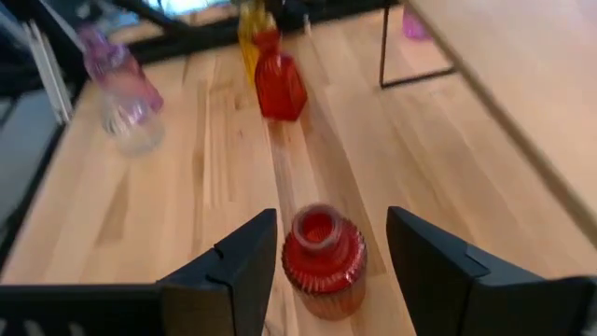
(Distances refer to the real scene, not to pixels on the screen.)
- How far from the spot at pixel column 177, row 196 is the spot at pixel column 358, row 31? No need to be exact.
- 40 cm
- Measure the straight-line distance from the point at column 321, row 254 to the spot at pixel column 371, row 80. No need to be exact.
- 33 cm
- Along the viewing direction, how far away is the point at column 321, row 254? No need to be exact.
- 18 cm
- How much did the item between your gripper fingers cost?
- I can't tell its price from the photo.
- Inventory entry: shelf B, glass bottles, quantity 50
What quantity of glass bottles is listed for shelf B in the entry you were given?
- The listed quantity is 50.
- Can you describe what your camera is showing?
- A red glass-like object sits between two black gripper fingers over a light wooden surface, with blurry red, yellow and pinkish items further back.
- How much more distant from the viewpoint is the spot at pixel column 177, row 196 than the spot at pixel column 262, row 263? No need to be exact.
- 28 cm
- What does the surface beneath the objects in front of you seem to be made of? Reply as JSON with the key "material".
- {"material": "wood"}
